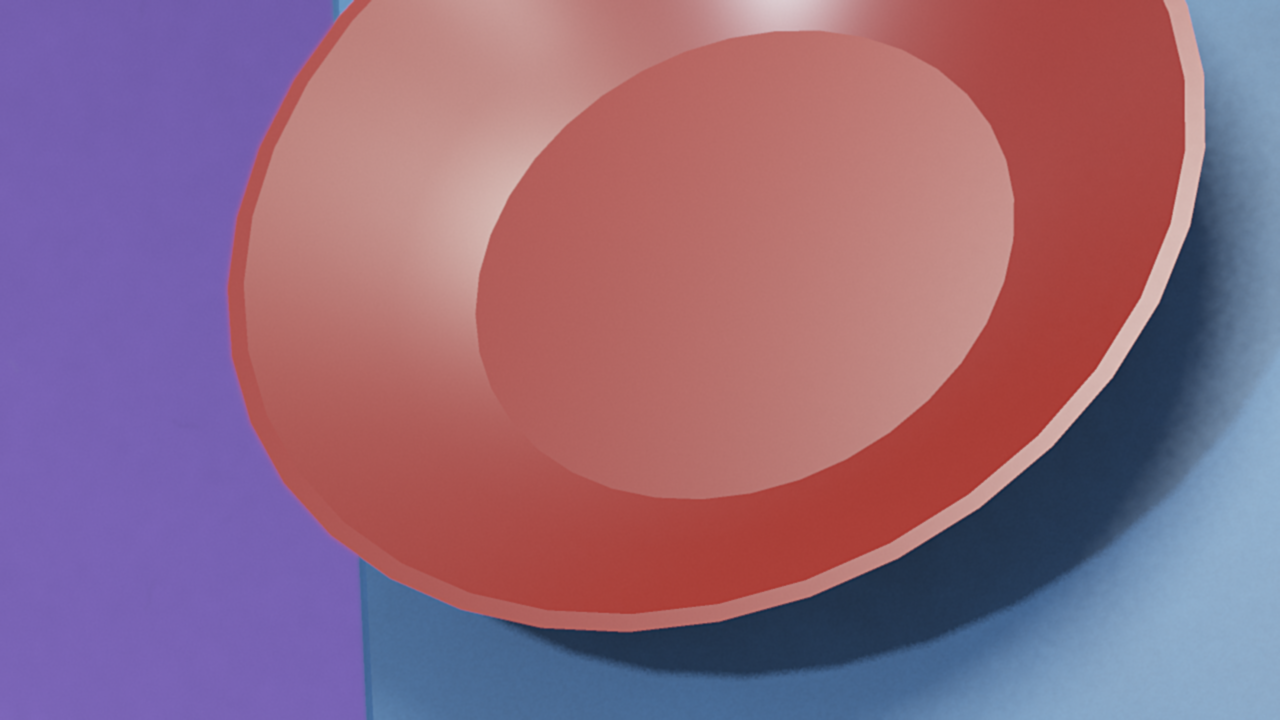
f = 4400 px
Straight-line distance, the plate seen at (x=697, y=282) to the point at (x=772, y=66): 4.4 cm.
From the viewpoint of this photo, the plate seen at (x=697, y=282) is 71.7 cm away.
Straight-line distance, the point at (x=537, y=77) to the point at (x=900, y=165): 6.9 cm.
